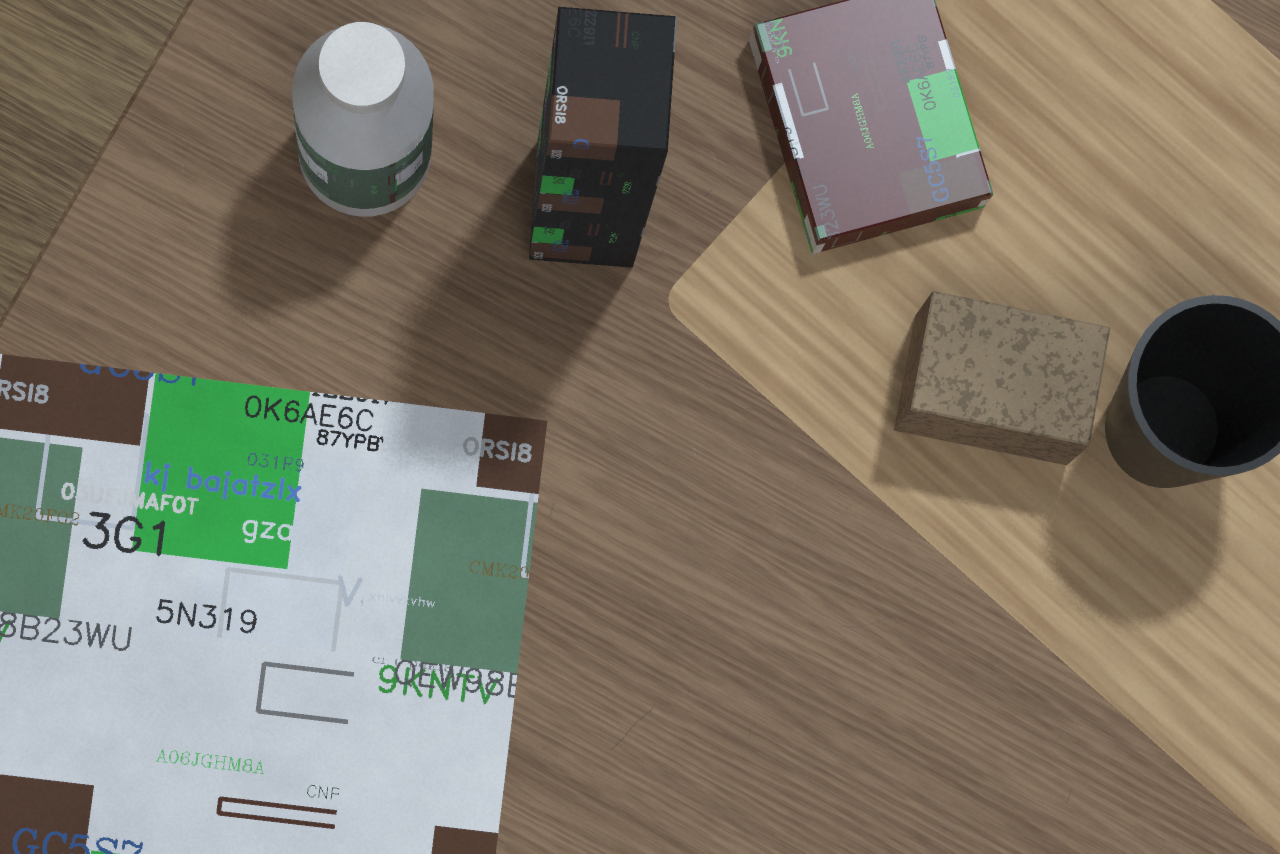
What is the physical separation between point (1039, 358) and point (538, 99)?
0.221 m

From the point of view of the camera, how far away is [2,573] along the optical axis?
1543 mm

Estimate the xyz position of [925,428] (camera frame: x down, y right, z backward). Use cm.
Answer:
(0.1, 10.8, -155.2)

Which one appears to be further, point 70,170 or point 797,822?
point 70,170

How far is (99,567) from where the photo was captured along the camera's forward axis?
60.84 inches

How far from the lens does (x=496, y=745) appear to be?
1.544 meters

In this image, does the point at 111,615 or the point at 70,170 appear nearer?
the point at 111,615

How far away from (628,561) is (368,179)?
17.9 centimetres

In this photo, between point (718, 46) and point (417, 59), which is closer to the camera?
point (417, 59)

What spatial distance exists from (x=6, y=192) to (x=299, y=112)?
785mm

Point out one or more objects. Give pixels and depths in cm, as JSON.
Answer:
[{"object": "cup", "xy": [1199, 394], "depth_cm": 157.6}, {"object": "bottle", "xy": [363, 118], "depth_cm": 145.2}]

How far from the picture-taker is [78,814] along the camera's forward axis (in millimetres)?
1531

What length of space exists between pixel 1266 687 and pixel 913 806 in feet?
0.469

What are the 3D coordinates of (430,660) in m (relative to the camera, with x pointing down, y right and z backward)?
(0.088, -0.079, -1.547)

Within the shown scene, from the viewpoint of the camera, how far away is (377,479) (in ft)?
5.107

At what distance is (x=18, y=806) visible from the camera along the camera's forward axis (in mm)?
1530

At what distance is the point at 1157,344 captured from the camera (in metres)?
1.514

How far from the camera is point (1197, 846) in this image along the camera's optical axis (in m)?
1.554
